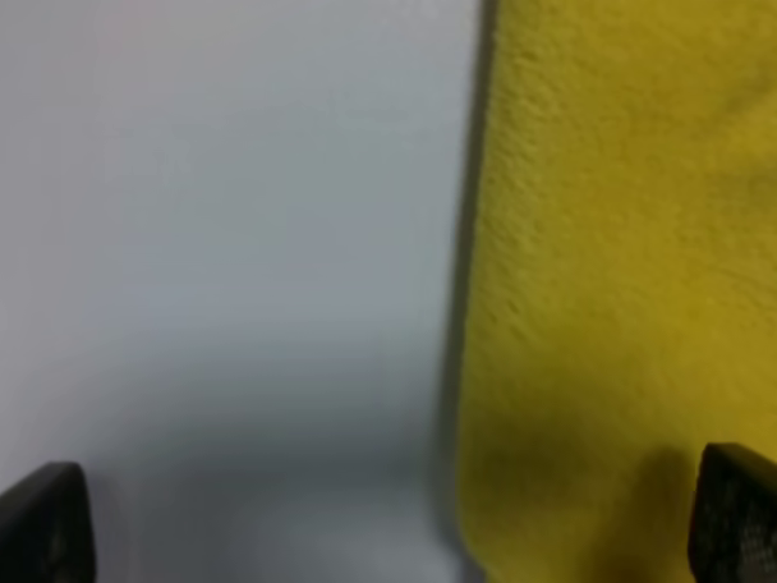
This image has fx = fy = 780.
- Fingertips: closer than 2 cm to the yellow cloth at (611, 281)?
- No
